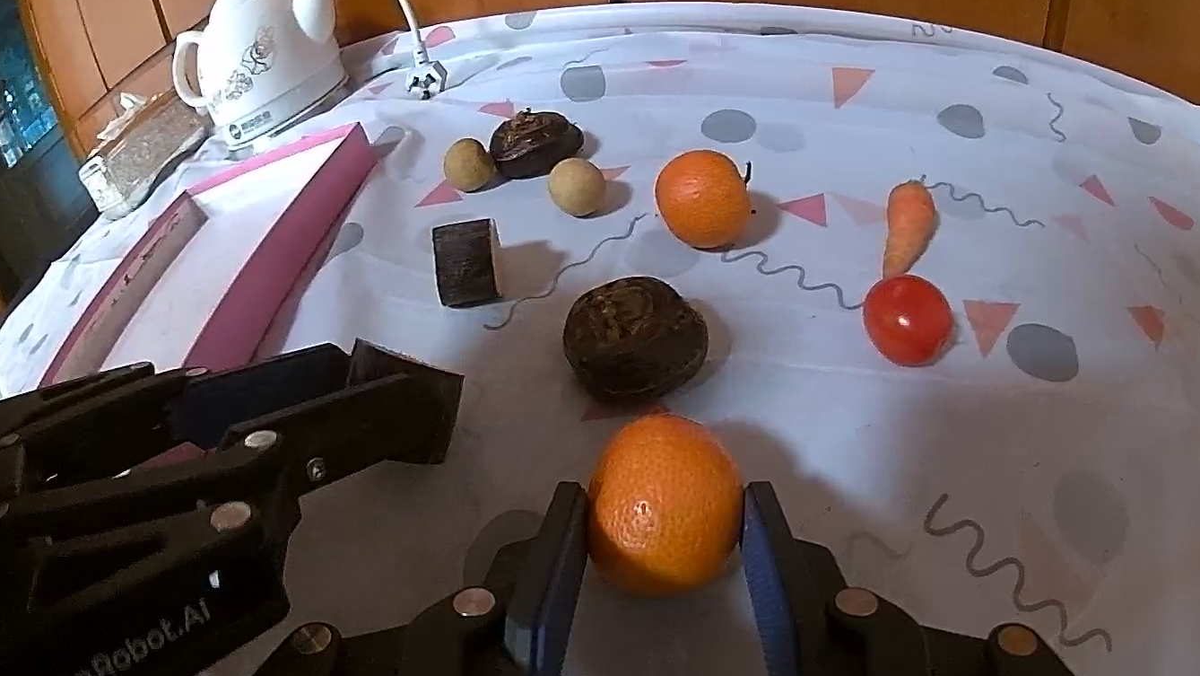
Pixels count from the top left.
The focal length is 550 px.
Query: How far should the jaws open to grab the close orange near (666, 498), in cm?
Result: ~3.1 cm
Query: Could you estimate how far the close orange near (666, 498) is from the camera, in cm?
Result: ~10.6 cm
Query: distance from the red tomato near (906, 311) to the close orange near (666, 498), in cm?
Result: ~10.0 cm
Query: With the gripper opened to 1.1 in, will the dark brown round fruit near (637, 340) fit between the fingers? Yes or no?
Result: no
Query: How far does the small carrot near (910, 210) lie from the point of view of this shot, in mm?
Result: ~206 mm
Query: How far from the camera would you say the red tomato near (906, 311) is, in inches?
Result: ~6.3 in
